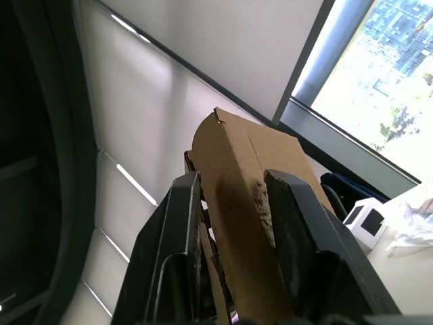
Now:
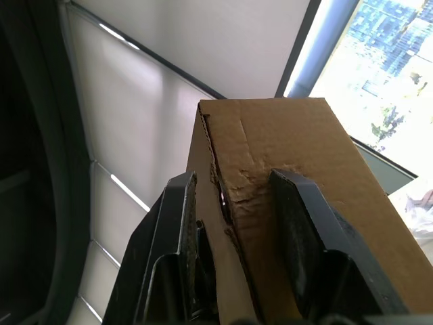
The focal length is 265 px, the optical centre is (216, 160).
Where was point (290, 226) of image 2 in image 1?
on the gripper
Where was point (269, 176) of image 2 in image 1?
on the gripper
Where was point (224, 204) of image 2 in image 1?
moved
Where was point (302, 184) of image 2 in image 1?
on the gripper
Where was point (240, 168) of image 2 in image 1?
moved
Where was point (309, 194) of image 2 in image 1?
on the gripper
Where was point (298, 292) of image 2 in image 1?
on the gripper
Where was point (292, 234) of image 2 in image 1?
on the gripper
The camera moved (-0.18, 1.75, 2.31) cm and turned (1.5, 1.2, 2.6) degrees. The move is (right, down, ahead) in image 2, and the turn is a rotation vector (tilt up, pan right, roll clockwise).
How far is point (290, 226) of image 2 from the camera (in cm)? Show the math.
Match in image 1: it moves with the camera, so can't triangulate
Depth by eye ≈ 7.9 cm
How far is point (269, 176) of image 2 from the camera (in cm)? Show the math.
Match in image 1: it moves with the camera, so can't triangulate
Depth by eye ≈ 10.2 cm
